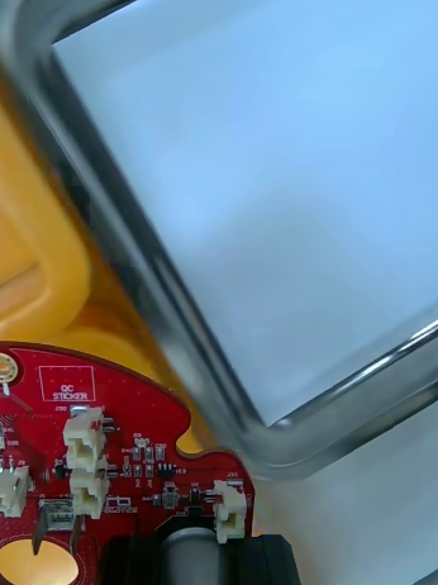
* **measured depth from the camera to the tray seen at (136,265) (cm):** 22.5
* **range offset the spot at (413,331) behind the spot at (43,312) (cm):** 11.4
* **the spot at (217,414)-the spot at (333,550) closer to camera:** spot at (217,414)
